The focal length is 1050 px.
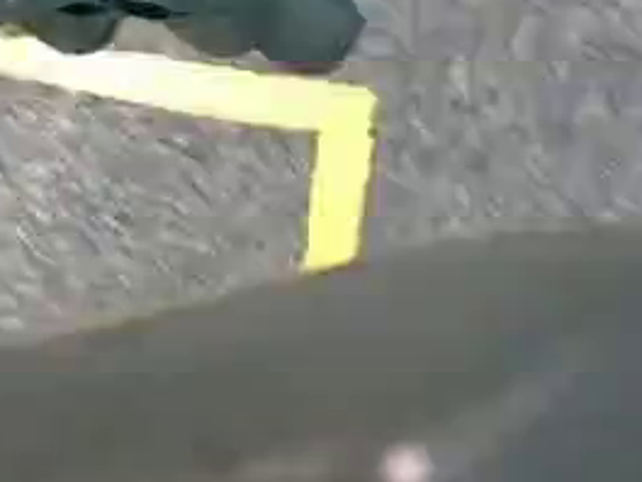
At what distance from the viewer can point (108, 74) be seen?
0.37 metres

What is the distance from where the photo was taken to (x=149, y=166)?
1.222ft

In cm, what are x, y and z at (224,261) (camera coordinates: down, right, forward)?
(0.7, -3.5, 37.5)

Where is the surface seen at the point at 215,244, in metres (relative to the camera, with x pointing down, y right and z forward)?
(0.001, -0.039, 0.374)

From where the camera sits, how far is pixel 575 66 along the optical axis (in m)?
0.37

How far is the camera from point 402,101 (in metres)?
0.37

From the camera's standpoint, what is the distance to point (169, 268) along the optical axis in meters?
0.38

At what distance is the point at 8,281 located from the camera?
0.37 meters

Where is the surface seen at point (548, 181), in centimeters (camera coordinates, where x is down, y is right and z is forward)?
(-1.9, 7.4, 37.5)

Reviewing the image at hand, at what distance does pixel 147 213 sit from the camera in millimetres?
374

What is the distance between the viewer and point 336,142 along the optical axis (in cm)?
37.3

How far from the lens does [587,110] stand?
1.225 feet
